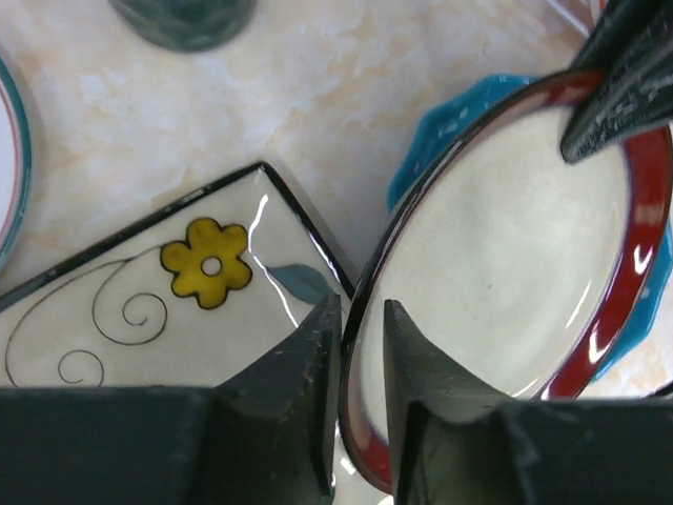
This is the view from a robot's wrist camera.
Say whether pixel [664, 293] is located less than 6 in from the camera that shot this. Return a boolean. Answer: false
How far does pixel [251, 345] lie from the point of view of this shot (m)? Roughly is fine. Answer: That's 0.25 m.
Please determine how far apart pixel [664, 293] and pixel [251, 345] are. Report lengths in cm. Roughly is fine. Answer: Close to 29 cm.
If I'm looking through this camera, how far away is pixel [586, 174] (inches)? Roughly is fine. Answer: 8 in.
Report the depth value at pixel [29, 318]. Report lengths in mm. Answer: Its depth is about 231 mm.
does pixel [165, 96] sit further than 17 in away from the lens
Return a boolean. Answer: false
